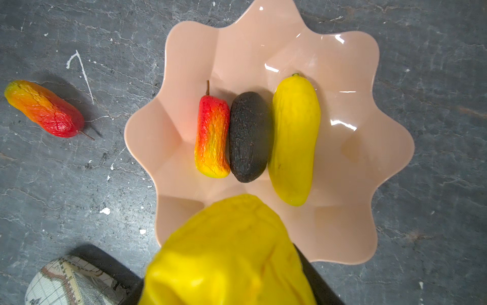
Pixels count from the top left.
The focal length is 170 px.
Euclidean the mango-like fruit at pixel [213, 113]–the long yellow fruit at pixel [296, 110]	3 inches
